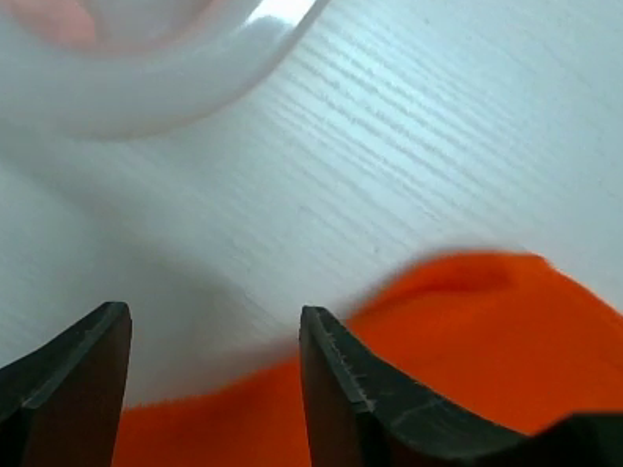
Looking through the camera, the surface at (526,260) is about 22 cm away.
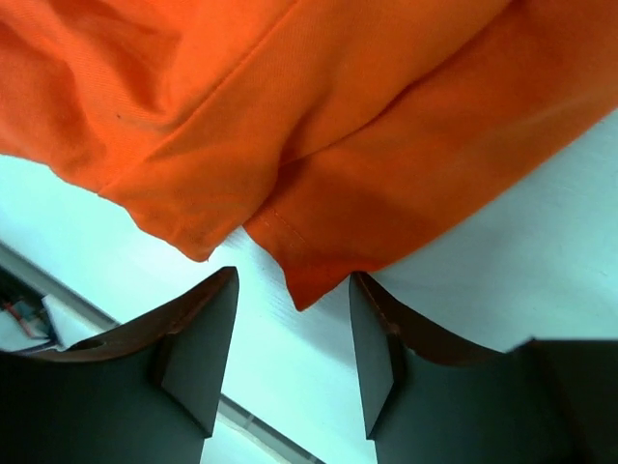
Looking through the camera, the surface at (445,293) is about 13 cm away.
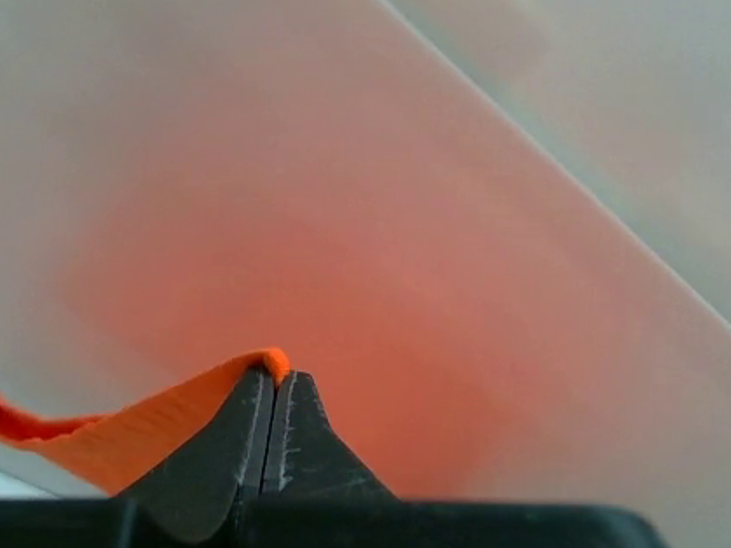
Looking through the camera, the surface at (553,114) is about 46 cm away.
